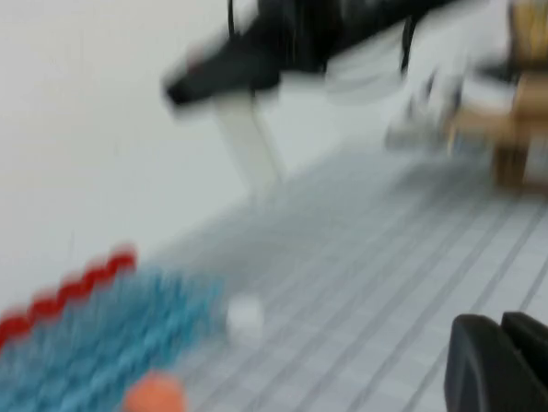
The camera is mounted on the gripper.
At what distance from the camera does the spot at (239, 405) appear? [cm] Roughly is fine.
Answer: About 49 cm.
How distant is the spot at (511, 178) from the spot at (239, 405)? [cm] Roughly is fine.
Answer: Roughly 58 cm.
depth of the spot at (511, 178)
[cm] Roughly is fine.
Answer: 86 cm, roughly.
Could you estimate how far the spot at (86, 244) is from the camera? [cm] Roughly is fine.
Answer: Roughly 77 cm from the viewpoint.
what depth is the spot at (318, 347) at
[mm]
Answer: The camera is 556 mm from the spot at (318, 347).
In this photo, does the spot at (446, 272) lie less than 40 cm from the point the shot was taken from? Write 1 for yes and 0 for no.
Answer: 0
